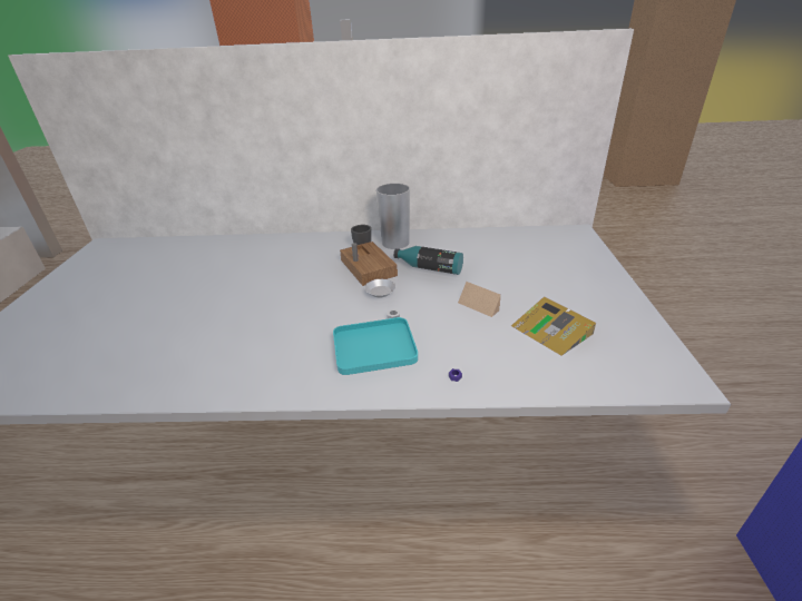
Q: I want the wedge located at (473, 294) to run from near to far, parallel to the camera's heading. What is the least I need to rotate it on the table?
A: 47°
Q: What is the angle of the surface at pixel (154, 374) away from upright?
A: 90°
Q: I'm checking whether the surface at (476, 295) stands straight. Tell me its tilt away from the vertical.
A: 36°
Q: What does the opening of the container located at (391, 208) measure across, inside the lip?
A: 101mm
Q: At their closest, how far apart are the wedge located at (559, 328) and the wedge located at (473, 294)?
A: 56mm
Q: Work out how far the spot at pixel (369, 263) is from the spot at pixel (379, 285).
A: 84mm
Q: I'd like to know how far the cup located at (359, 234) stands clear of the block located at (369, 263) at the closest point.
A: 19mm
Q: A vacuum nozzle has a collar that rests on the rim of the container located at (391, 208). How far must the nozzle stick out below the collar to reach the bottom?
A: 181mm
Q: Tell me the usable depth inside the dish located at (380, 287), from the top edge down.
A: 14mm
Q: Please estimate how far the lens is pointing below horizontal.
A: 34°
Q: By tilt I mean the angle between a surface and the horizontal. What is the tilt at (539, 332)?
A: 16°
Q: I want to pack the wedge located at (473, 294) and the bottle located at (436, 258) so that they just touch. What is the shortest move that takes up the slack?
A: 99mm
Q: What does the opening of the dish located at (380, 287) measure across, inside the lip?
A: 85mm
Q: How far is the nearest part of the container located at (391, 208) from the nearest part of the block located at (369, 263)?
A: 47mm
